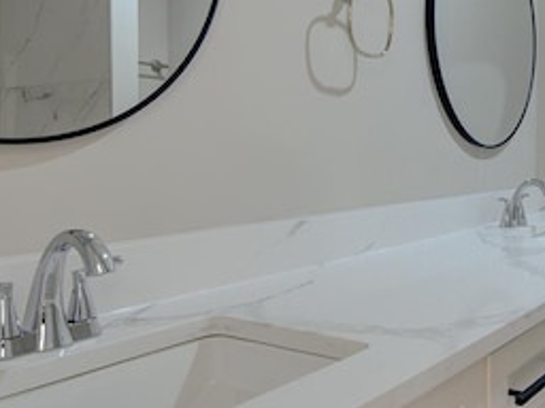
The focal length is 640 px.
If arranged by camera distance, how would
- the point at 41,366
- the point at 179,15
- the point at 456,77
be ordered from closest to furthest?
1. the point at 41,366
2. the point at 179,15
3. the point at 456,77

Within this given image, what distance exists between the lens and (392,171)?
5.55ft

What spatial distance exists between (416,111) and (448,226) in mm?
366

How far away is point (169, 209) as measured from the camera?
1.21m

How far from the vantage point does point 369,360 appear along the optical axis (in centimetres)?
79

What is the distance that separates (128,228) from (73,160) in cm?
14

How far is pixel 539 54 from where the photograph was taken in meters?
2.38

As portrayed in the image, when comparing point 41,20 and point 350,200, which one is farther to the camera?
point 350,200

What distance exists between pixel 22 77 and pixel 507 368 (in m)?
0.83

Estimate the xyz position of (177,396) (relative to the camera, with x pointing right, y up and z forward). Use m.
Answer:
(-0.13, -0.29, 1.05)

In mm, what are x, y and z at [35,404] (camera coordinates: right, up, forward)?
(-276, -243, 904)

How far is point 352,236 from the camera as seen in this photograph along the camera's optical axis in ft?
5.08

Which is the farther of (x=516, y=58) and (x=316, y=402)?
(x=516, y=58)

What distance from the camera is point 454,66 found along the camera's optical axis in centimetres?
189

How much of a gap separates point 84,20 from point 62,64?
0.27 ft

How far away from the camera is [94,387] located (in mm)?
957

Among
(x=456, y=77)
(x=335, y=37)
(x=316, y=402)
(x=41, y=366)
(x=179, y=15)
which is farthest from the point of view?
(x=456, y=77)

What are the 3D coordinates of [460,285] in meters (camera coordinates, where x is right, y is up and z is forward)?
(0.36, -0.16, 1.19)

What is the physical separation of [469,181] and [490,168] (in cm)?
17

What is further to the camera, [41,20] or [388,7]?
[388,7]

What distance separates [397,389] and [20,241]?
609 mm

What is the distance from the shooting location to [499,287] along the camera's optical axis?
114 centimetres

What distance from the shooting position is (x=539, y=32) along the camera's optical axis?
2.38 m
